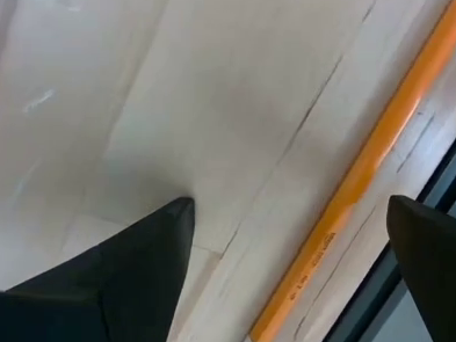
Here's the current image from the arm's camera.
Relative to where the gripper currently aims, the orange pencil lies four centimetres right and five centimetres up.
